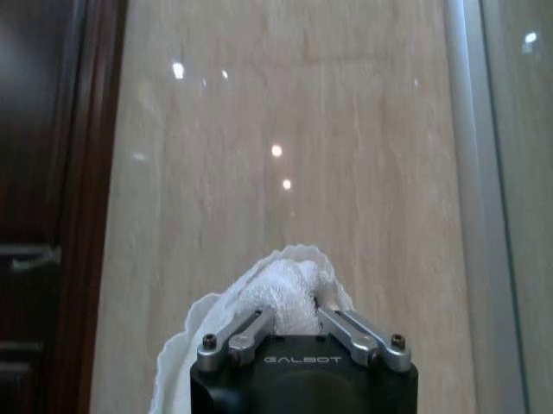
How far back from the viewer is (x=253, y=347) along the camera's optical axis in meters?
0.129

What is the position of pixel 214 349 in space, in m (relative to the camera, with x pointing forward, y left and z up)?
(0.126, 0.030, -0.048)

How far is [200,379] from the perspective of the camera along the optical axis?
0.116 meters

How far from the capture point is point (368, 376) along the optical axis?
0.395 ft

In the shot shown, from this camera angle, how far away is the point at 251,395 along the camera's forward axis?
0.109 meters

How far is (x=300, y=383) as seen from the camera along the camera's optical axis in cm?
11.3

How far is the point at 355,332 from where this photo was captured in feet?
0.467

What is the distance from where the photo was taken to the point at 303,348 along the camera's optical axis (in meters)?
0.137

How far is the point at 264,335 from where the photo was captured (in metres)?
0.146

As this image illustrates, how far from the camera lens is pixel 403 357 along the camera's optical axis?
0.412ft

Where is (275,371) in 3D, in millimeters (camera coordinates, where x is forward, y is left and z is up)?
(120, 3, -52)

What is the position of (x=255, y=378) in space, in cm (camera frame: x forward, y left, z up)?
(11.7, 1.1, -5.3)
